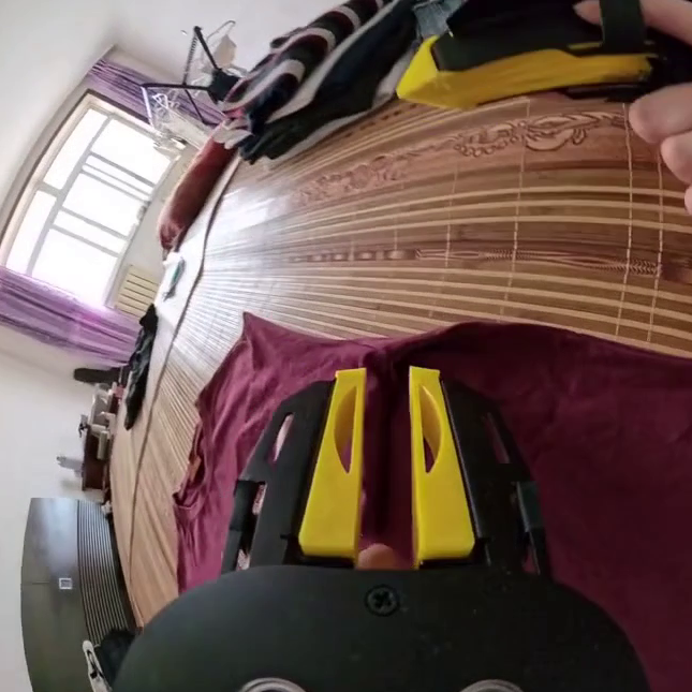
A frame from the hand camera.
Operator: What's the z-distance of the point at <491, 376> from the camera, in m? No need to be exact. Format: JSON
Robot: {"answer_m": 0.19}
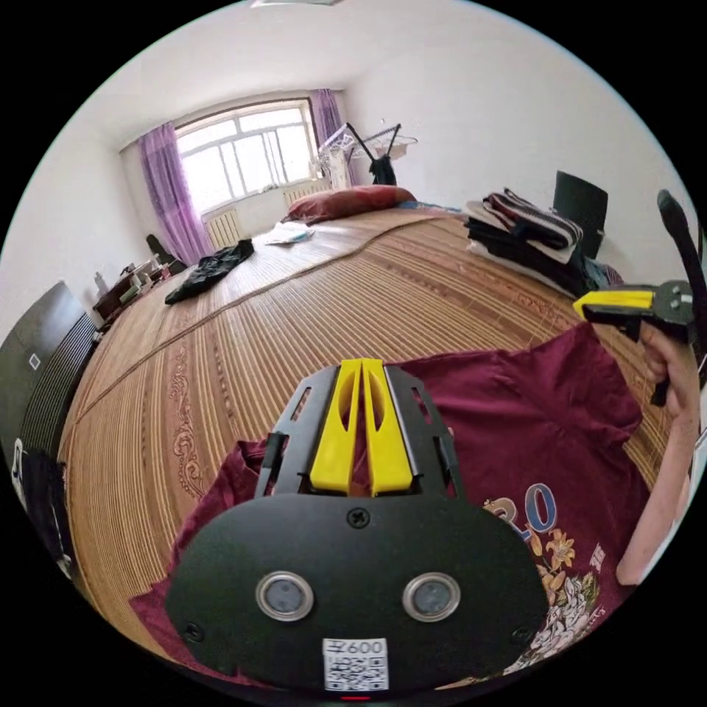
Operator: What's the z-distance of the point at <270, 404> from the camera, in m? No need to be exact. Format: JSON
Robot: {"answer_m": 0.29}
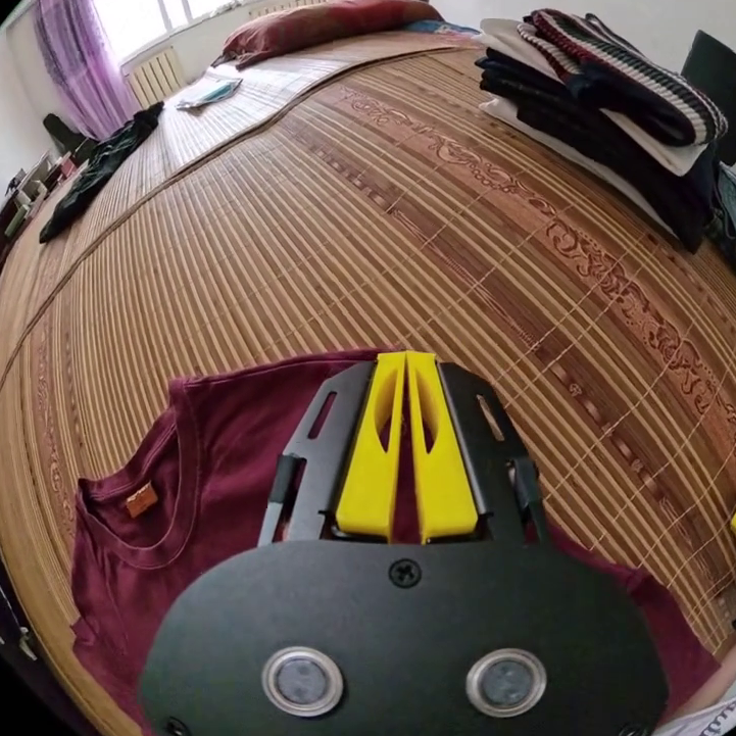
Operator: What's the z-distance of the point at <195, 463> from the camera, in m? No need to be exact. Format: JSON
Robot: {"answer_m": 0.23}
